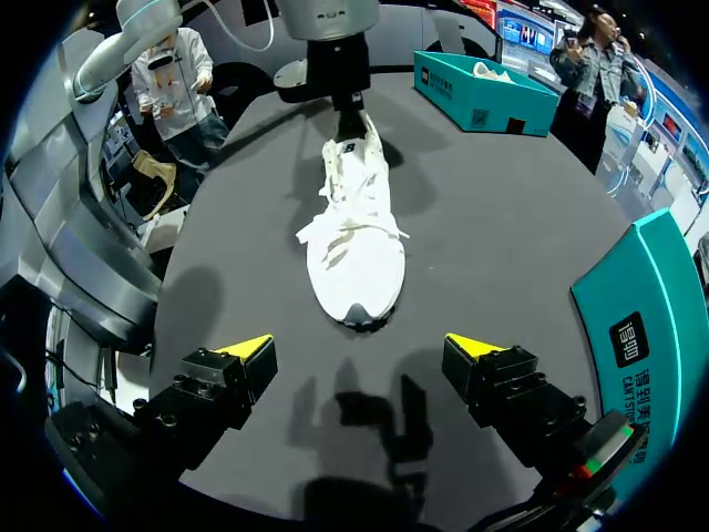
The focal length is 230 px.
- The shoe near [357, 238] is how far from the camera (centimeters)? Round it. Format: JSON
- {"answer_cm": 23}
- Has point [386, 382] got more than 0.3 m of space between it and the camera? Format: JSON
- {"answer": false}
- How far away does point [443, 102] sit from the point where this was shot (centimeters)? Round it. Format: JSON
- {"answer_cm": 49}
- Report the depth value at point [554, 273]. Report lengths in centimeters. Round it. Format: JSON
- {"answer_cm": 24}
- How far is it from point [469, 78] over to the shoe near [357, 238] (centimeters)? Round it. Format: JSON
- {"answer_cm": 43}
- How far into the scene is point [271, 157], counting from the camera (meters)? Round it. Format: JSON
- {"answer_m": 0.45}
